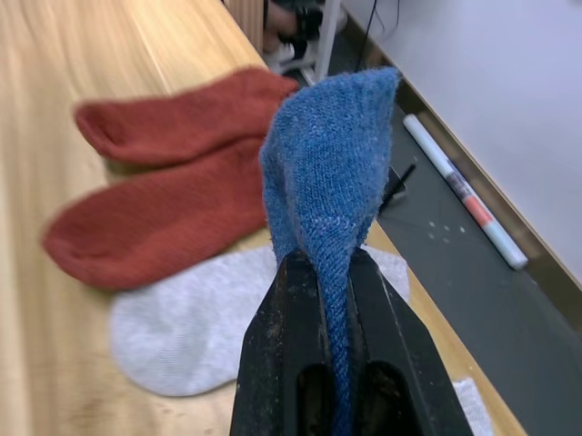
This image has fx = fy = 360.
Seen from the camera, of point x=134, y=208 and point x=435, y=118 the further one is point x=435, y=118.
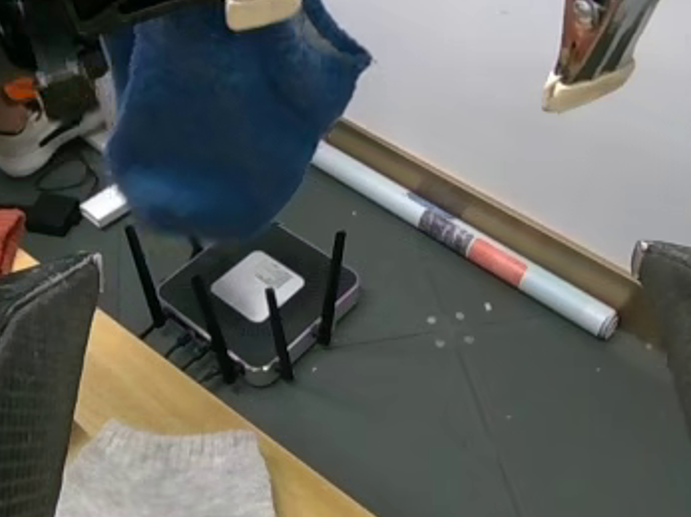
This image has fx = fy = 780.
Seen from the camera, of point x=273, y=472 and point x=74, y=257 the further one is point x=273, y=472.
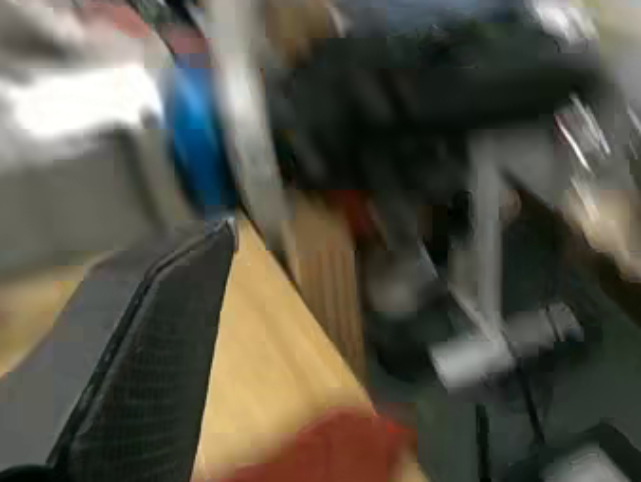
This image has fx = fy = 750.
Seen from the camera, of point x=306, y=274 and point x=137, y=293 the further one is point x=306, y=274.
